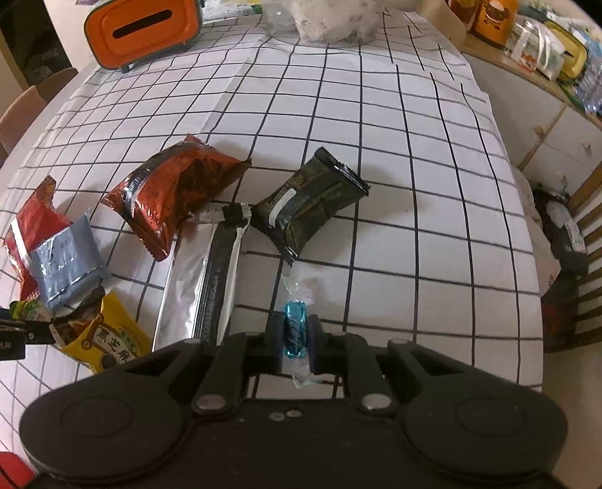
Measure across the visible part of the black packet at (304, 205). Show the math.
Actual size ≈ 7.2 cm
Edge pixels: (269, 238), (347, 166)
Apparent size = sqrt((347 - 269)^2 + (238 - 166)^2) = 106 px
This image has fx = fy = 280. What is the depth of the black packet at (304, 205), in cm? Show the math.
Distance from the camera = focal length * actual size / apparent size = 280 * 7.2 / 106 = 19.0 cm
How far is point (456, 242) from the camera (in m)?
0.190
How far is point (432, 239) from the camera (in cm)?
19.2
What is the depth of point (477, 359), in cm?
15.3
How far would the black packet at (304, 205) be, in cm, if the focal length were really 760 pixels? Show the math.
Distance from the camera = focal length * actual size / apparent size = 760 * 7.2 / 106 = 51.6 cm
